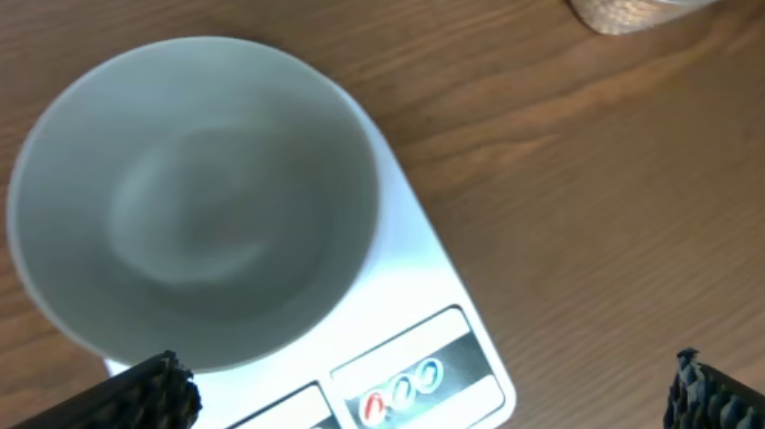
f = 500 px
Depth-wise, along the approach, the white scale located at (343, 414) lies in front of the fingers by 9.0 cm.
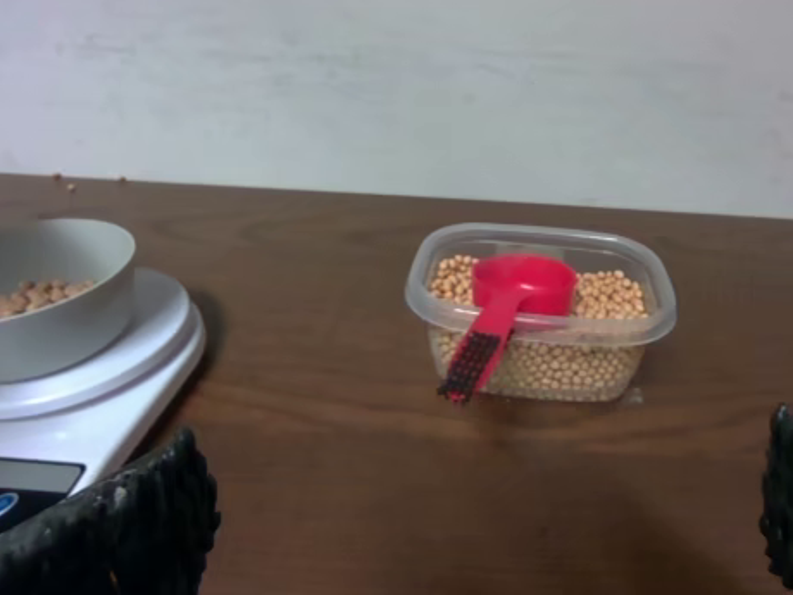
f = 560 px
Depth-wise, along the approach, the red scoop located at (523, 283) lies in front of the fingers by 24.0 cm.
